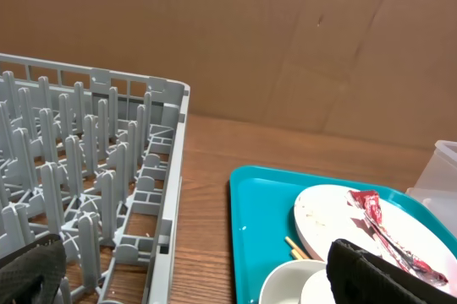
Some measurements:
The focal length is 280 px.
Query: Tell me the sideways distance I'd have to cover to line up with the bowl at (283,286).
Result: 7.5 cm right
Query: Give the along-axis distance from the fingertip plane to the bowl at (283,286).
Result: about 9.3 cm
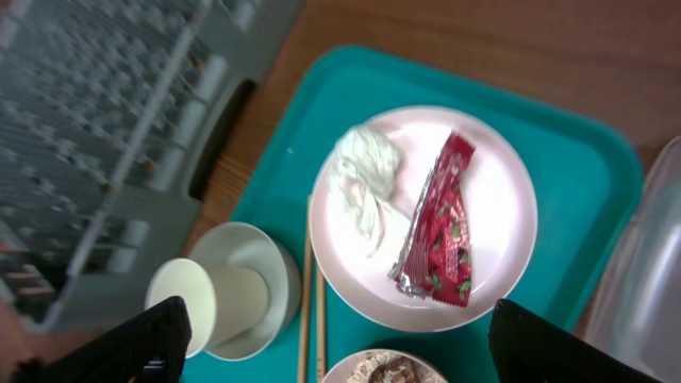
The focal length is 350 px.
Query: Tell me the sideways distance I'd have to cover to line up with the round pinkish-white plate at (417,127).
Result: 6.9 cm right
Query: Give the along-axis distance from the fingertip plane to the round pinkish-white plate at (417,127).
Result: about 23.0 cm
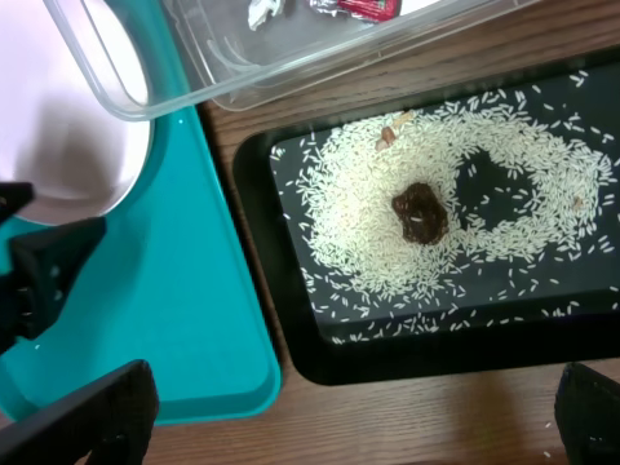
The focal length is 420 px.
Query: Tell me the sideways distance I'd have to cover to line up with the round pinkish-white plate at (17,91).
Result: 25.3 cm left
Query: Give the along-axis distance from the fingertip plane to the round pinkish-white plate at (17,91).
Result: about 25.1 cm
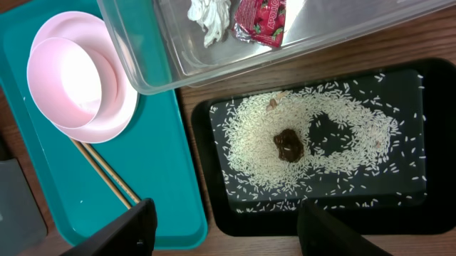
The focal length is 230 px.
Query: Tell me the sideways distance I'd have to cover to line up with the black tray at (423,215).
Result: 23.4 cm right
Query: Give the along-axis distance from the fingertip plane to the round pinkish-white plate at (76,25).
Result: about 28.0 cm
